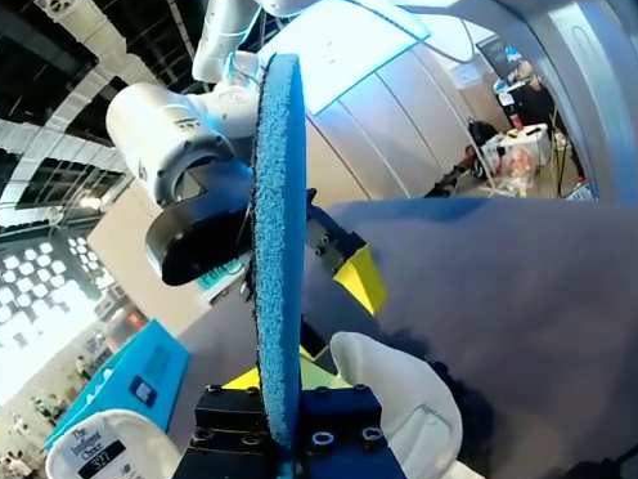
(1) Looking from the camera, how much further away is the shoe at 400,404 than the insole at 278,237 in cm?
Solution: 2.6 cm.
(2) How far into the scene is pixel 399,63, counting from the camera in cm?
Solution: 204.0 cm.
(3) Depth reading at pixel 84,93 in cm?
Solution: 287.1 cm.
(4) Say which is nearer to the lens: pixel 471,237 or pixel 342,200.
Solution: Pixel 471,237.
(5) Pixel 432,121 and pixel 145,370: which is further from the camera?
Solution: Pixel 432,121.
